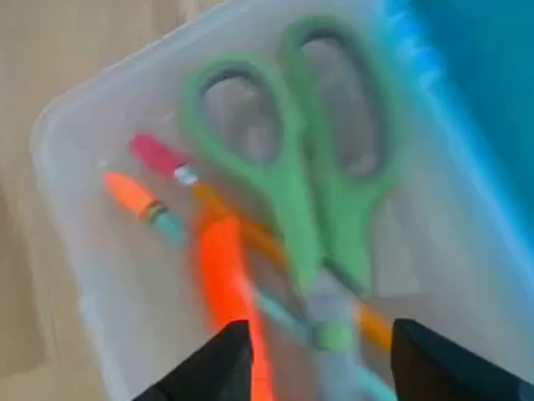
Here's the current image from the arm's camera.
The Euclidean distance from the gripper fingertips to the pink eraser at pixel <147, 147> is 130 millimetres.
